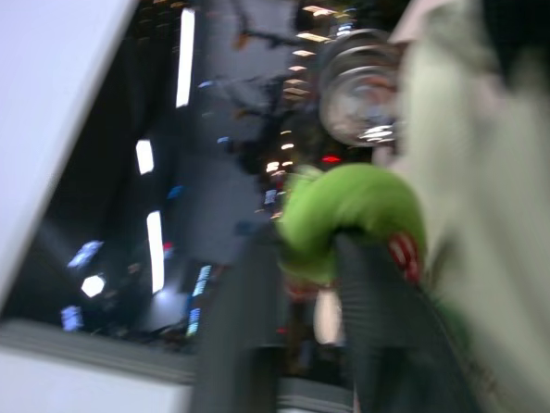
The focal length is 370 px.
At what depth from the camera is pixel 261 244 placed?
0.298 ft

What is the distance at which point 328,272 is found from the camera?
0.10 m

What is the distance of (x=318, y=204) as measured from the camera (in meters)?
0.09

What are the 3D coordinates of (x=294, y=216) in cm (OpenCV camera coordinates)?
(0.5, 0.3, 9.7)

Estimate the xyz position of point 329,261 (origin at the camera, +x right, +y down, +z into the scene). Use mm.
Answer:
(15, 15, 99)

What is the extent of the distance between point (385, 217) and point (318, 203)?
0.067 ft

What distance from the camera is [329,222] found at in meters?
0.09

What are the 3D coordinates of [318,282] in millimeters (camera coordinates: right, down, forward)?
(13, 22, 104)

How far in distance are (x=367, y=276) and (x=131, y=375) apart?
88.4 cm

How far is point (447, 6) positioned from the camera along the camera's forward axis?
0.20 meters

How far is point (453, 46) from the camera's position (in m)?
0.17

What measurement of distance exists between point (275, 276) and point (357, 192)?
36mm

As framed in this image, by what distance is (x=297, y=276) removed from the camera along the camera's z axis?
102 mm

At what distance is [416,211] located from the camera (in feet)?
0.35

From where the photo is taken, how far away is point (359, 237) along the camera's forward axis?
9.1 centimetres

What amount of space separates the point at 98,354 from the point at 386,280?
0.91 meters

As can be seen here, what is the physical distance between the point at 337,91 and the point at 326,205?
0.58 metres
